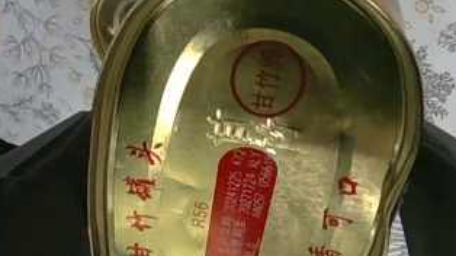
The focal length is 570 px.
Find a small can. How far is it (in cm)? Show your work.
Location: (259, 108)
Edge pixels: (93, 138), (416, 144)
Span in pixels = √((416 - 93)² + (144 - 138)²) = 323 px
Physical span ≈ 7.3 cm
Depth = focal length · physical span / span in pixels = 570 · 7.3 / 323 = 12.9 cm
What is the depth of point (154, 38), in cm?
12.1
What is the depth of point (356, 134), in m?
0.126
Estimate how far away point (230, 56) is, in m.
0.122
